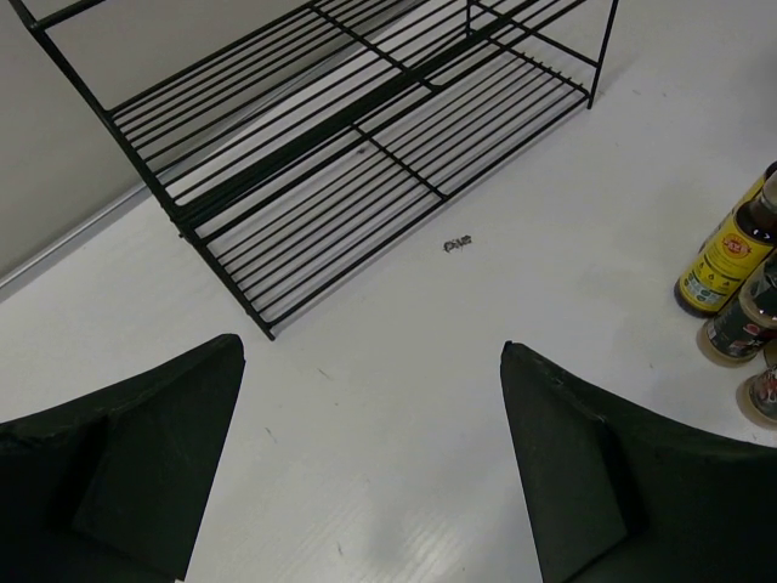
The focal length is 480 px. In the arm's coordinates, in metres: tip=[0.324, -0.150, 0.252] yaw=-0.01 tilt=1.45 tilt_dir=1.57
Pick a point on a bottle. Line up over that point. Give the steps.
Bottle: pixel (746, 237)
Where the gripper would land: (424, 492)
Offset right in the image ≈ 0.227 m
Offset up in the image ≈ 0.137 m
Image right, in the arm's axes = (cos(yaw), sin(yaw)) = (cos(-0.01), sin(-0.01)) = (1.000, -0.010)
Image up, in the arm's axes = (-sin(yaw), cos(yaw)) = (0.010, 1.000)
Move = offset right × image right + offset up × image up = 0.227 × (1.000, -0.010) + 0.137 × (0.010, 1.000) = (0.228, 0.135) m
New position = tip + move = (0.324, -0.150) + (0.228, 0.135) = (0.552, -0.015) m
Length of the move = √(0.228² + 0.135²) = 0.265 m
Lined up to begin with (within 0.02 m)? 0.265 ≥ 0.02, so no
